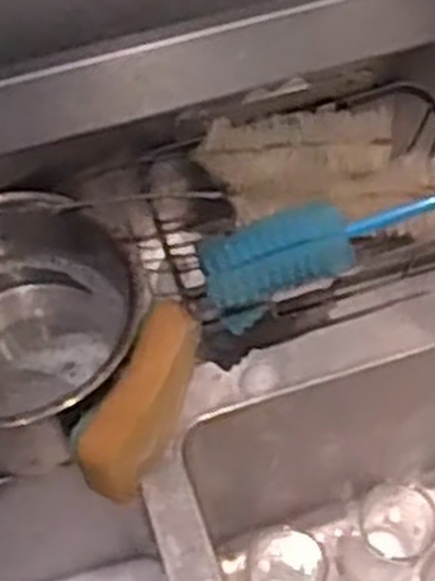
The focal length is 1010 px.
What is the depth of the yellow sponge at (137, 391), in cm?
59.2
